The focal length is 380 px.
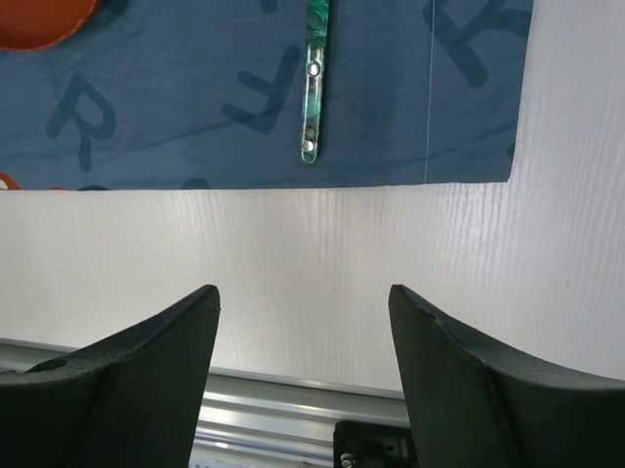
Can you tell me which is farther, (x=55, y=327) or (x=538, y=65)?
(x=55, y=327)

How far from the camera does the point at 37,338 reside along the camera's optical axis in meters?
0.386

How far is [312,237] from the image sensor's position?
10.96 inches

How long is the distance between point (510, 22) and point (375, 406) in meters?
0.295

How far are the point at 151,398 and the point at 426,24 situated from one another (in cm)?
22.3

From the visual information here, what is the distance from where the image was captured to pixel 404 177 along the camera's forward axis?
9.69 inches

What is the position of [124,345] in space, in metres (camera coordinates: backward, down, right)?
(-0.086, 0.025, -0.043)

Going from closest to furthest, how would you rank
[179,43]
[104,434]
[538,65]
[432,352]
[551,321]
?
[104,434] → [432,352] → [538,65] → [179,43] → [551,321]

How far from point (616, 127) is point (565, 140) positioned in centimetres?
2.6

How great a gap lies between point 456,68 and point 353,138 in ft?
0.233

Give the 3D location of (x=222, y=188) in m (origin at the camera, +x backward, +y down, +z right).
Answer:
(-0.276, -0.035, -0.065)

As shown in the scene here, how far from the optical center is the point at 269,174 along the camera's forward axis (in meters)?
0.264

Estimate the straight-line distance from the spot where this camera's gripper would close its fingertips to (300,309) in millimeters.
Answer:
161

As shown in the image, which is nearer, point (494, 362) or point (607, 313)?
point (494, 362)

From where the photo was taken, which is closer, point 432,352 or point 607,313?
point 432,352

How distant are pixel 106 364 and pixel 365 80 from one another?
0.208 meters

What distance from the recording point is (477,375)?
0.233ft

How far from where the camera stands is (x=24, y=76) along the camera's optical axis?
27.3cm

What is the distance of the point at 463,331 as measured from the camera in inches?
3.82

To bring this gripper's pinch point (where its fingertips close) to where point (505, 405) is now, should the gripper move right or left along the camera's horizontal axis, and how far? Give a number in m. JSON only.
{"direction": "right", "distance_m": 0.035}

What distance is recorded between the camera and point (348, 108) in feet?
0.778

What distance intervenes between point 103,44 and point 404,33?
19.7 cm

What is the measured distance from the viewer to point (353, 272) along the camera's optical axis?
283 millimetres

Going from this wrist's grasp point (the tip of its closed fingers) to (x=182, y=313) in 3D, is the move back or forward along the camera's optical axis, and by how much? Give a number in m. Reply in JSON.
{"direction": "back", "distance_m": 0.040}

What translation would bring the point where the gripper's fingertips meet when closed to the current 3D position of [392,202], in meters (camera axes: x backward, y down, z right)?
(-0.107, -0.044, 0.057)

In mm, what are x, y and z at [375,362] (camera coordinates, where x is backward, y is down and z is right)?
(-310, 102, 51)

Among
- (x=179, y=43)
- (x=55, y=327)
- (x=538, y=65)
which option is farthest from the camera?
(x=55, y=327)
